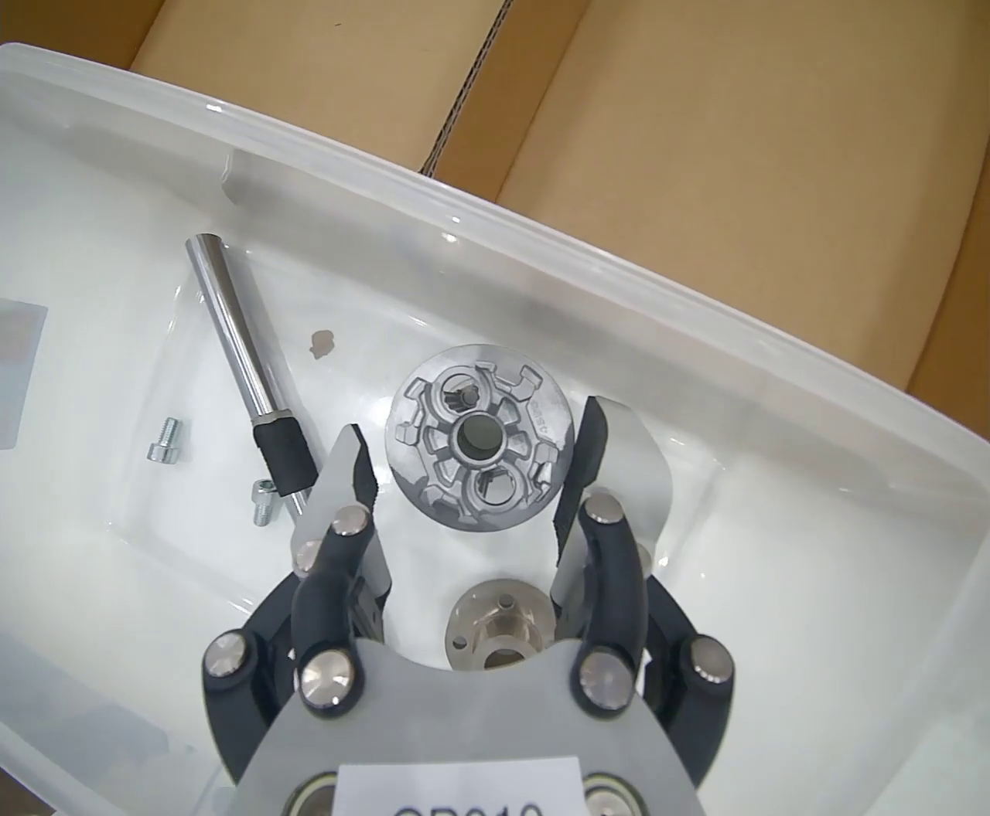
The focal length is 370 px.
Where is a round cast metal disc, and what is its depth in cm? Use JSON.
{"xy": [434, 481], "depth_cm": 10.8}
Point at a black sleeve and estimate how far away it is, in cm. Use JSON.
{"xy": [284, 454], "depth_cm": 16.4}
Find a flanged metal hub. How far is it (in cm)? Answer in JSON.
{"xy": [502, 617], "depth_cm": 16.7}
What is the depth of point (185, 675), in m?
0.190
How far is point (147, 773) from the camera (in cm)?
19.2
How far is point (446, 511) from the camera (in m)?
0.108
